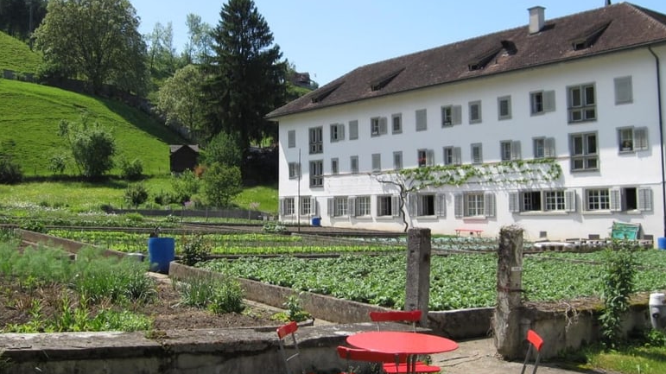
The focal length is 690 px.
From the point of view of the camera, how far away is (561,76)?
1478 inches

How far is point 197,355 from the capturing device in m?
5.65

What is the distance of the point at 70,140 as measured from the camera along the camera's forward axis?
64951mm

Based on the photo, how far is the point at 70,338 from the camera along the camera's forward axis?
5.40m

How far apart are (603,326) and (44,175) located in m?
61.7

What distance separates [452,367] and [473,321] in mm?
1964

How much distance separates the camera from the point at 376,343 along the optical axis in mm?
5282

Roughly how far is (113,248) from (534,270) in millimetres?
11109

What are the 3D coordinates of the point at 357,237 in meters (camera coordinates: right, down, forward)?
(1.08, 2.28, 30.90)

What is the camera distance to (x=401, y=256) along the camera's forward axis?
19.4 m

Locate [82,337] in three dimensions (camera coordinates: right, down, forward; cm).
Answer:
(-200, 120, 547)

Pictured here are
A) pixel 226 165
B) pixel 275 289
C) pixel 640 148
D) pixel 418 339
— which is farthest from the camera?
pixel 226 165

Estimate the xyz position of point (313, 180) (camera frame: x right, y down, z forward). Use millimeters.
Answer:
(-1437, -525, 51856)

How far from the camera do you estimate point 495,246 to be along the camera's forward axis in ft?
88.1

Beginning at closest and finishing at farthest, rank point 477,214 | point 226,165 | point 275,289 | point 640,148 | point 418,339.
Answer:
1. point 418,339
2. point 275,289
3. point 640,148
4. point 477,214
5. point 226,165

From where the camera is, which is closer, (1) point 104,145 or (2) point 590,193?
(2) point 590,193

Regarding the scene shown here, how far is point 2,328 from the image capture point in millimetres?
7133

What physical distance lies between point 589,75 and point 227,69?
42099mm

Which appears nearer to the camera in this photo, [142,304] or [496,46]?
[142,304]

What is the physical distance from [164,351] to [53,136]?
74.7 m

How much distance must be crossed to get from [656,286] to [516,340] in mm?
6395

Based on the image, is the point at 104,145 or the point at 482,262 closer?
the point at 482,262

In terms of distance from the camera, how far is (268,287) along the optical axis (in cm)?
1206
